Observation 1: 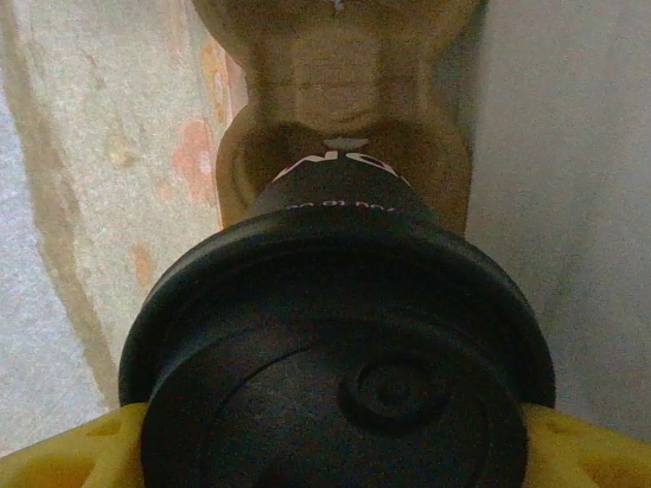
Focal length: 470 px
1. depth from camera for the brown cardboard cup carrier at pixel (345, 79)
180mm
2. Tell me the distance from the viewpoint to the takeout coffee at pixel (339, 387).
71mm
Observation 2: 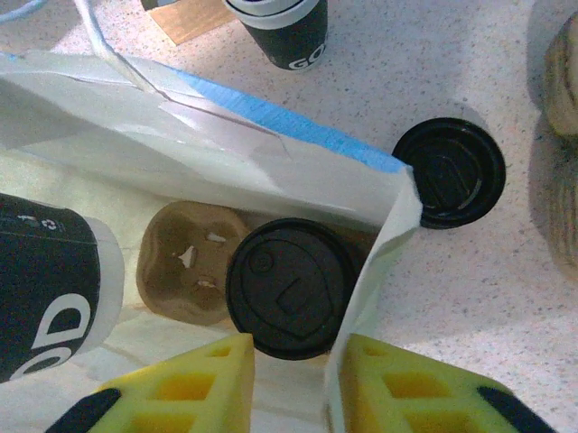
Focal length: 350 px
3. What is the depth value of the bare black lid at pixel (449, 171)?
298mm
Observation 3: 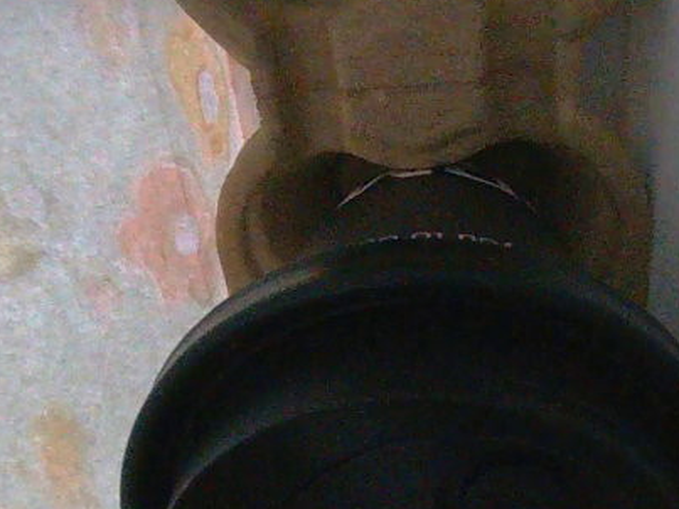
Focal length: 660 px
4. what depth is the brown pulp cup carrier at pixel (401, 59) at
143mm
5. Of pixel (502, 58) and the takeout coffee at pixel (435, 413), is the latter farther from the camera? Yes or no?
No
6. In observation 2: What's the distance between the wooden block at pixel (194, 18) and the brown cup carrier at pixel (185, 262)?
250mm
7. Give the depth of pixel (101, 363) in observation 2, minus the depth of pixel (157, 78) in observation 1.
54mm
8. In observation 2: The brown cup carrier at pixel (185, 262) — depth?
319mm
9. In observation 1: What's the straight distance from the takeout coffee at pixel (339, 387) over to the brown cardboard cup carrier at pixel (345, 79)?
138mm
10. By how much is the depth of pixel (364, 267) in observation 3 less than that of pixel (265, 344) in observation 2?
138mm
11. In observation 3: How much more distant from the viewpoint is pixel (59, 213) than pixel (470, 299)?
101mm
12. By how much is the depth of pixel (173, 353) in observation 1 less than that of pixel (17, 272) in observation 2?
33mm
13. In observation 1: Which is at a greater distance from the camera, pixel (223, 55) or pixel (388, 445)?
Pixel (223, 55)
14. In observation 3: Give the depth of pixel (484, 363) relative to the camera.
68mm
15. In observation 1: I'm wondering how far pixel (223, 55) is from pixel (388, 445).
177mm
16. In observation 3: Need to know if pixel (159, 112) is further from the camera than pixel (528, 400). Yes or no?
Yes
